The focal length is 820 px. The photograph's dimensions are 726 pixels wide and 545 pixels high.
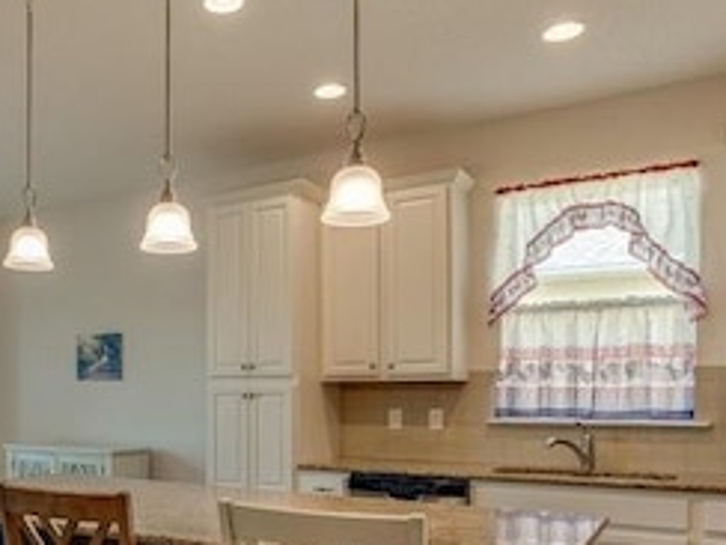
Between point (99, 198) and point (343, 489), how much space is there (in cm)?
299

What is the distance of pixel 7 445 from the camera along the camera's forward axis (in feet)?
18.8

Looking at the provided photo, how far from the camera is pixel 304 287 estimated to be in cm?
461

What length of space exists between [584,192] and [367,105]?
1154mm

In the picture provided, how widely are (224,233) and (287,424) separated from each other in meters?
1.14

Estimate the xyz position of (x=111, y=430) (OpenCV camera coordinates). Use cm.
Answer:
(-181, 113, 563)

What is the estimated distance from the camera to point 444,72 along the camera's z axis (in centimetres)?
416

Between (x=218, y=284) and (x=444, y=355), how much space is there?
4.19ft

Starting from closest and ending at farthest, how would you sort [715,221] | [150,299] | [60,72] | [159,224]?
[159,224], [60,72], [715,221], [150,299]

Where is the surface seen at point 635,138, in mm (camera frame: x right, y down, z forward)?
(1222, -593, 4611)

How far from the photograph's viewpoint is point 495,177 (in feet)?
15.8

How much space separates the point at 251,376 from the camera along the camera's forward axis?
14.7 ft

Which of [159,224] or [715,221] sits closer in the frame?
[159,224]

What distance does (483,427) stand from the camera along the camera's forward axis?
4621mm

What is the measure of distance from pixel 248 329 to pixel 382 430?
0.98 metres

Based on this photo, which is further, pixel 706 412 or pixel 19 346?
pixel 19 346

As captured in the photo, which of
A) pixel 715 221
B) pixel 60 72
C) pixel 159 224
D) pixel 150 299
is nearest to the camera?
pixel 159 224

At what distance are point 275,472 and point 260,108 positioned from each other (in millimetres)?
1895

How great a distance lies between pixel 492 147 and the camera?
15.9 ft

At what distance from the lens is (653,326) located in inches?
176

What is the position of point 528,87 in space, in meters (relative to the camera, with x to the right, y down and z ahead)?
(0.70, -0.83, 4.43)

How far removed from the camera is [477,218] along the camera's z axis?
4.80 meters
